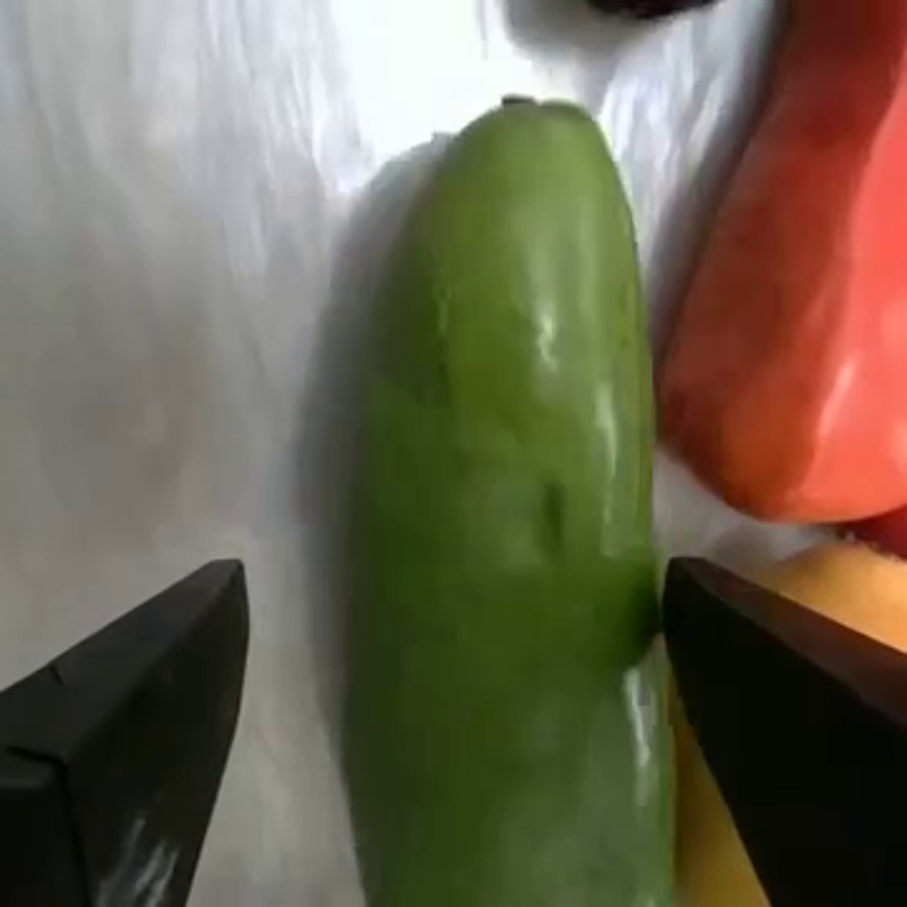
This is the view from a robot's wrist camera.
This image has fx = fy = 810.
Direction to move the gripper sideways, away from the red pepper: left.
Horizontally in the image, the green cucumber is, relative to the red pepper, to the left.
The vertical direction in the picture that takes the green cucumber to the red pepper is up.
